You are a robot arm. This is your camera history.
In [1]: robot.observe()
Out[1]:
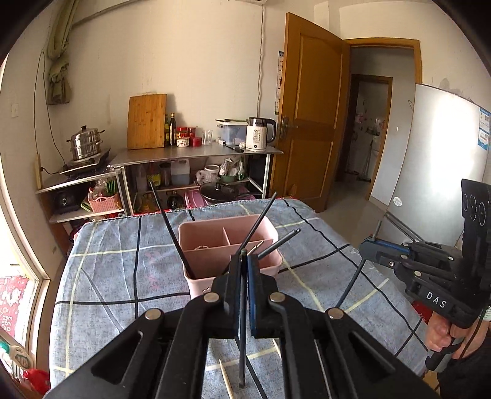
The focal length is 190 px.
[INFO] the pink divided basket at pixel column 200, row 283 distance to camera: 0.238 meters
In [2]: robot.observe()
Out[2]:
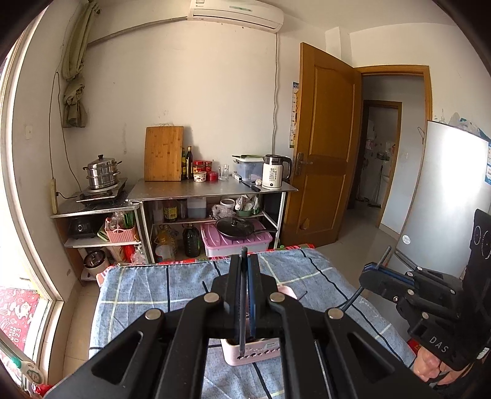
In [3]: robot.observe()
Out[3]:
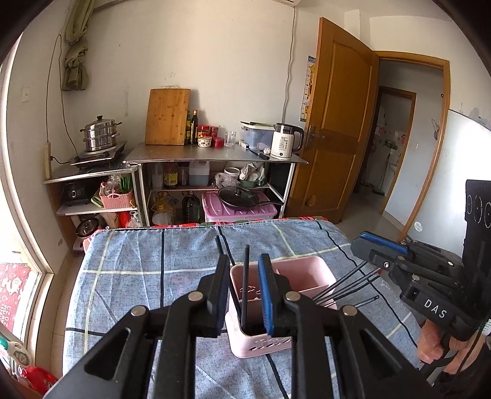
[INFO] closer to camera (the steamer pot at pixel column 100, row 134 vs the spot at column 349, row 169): the steamer pot at pixel column 100, row 134
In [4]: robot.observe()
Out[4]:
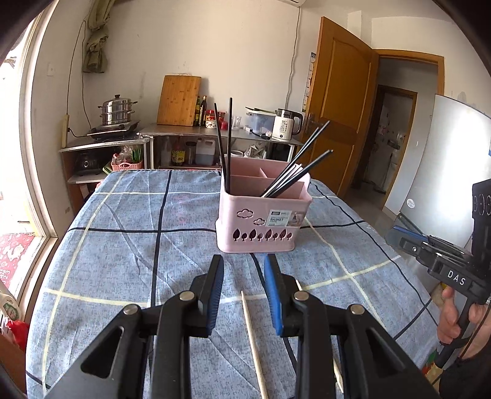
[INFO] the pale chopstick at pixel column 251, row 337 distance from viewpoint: 0.191 meters
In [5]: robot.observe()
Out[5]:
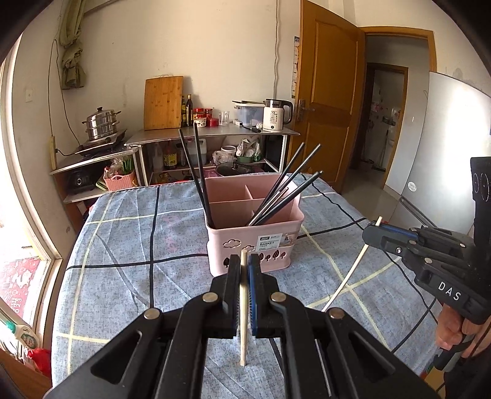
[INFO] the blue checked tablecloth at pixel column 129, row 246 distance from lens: 0.332 meters
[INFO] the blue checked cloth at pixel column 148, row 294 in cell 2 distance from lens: 0.442 meters
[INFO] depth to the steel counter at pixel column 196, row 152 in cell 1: 1.216 meters
